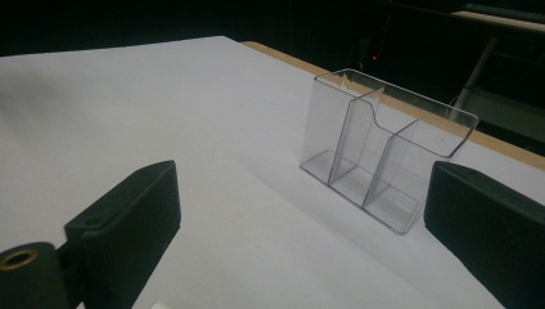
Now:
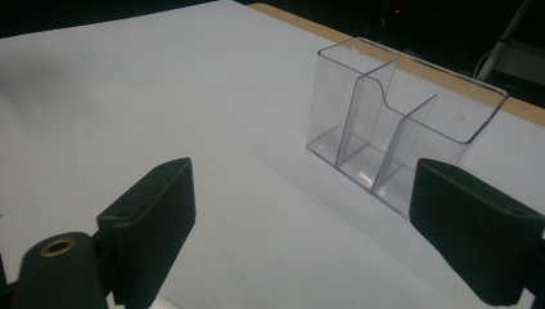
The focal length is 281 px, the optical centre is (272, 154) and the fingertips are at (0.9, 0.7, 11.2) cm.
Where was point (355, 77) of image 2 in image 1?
[348, 100]
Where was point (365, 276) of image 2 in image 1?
[361, 285]
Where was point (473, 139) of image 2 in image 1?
[453, 154]
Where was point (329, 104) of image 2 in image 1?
[323, 126]
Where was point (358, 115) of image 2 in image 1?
[350, 135]
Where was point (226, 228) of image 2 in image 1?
[223, 238]
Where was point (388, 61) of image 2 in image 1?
[377, 88]
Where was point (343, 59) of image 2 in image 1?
[337, 85]
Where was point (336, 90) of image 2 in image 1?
[330, 112]
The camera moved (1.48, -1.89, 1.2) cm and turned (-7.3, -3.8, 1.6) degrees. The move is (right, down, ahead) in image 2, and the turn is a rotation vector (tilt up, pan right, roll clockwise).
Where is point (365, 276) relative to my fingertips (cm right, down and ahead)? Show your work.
Same point in image 1: (361, 285)
Lens distortion: small
With the camera's turn undone = (361, 285) rotated by (7.3, 3.8, -1.6) degrees = (380, 243)
Disparity in y = 243 − 276 = -33 px
Pixels from centre = 243 − 154 = 89 px
Depth = (focal length × move down − pixels from centre × move ahead) / disparity = (281 × (-1.89) − 89 × 1.2) / (-33) = (-531.09 − 106.8) / (-33) = -637.89 / (-33) = 19.3 cm
Right of the camera ≈ 6.5 cm
Down from the camera ≈ 8.5 cm
Offset = (right, down, depth) − fingertips = (6.5, 8.5, 19.3) − (0.9, 0.7, 11.2) = (5.6, 7.8, 8.1) cm
Is that point where the fingertips would close? no
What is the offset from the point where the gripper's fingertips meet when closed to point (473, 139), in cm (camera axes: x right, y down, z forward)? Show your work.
Same point in image 1: (453, 154)
Lens distortion: small
With the camera's turn undone = (453, 154) rotated by (7.3, 3.8, -1.6) degrees = (482, 111)
Disparity in y = 111 − 139 = -28 px
Pixels from centre = 111 − 154 = -43 px
Depth = (focal length × move down − pixels from centre × move ahead) / disparity = (281 × (-1.89) − (-43) × 1.2) / (-28) = (-531.09 − (-51.6)) / (-28) = -479.49 / (-28) = 17.1 cm
Right of the camera ≈ 12.4 cm
Down from the camera ≈ -0.9 cm
Offset = (right, down, depth) − fingertips = (12.4, -0.9, 17.1) − (0.9, 0.7, 11.2) = (11.5, -1.6, 5.9) cm
Is that point where the fingertips would close? no
